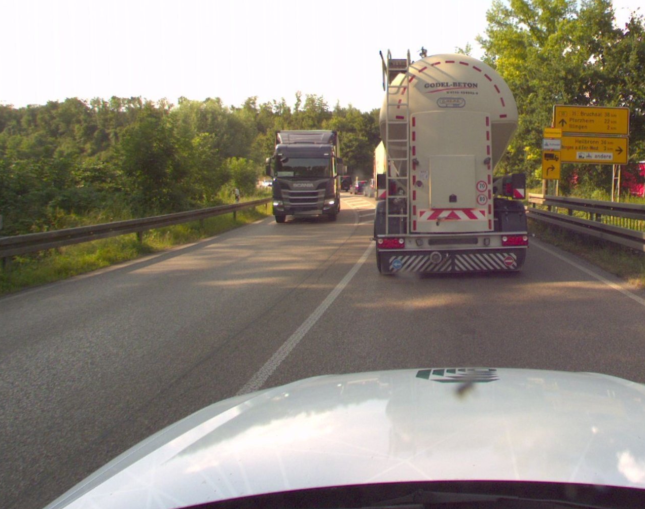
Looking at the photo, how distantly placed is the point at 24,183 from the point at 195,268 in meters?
13.6

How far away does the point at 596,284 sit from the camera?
6.69 m

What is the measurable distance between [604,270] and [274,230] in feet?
39.9

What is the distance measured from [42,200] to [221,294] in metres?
13.7

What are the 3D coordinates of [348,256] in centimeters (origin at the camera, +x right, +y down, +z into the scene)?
(63, 2, 1071)

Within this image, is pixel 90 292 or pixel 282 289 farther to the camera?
pixel 90 292

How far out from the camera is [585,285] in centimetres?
668

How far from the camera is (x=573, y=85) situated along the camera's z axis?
20080 millimetres

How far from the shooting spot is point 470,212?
753 cm

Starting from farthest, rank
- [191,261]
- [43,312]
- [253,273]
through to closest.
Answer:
[191,261]
[253,273]
[43,312]

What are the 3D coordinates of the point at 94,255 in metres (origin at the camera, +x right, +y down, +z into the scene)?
(-4.40, -0.09, 11.67)

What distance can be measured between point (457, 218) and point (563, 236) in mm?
5388

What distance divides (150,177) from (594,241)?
15868 mm

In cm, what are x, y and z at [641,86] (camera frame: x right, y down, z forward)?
(1528, -785, 2009)

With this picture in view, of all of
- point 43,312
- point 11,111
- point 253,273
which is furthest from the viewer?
point 11,111

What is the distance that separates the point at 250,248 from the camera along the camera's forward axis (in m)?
12.9

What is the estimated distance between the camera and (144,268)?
10668 millimetres

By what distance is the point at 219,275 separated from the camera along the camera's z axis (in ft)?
30.6

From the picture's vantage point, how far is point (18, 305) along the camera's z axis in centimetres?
803

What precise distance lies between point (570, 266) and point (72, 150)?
67.5 ft

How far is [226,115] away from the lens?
1993 inches

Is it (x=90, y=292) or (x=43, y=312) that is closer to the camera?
(x=43, y=312)

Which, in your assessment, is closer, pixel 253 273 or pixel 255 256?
pixel 253 273
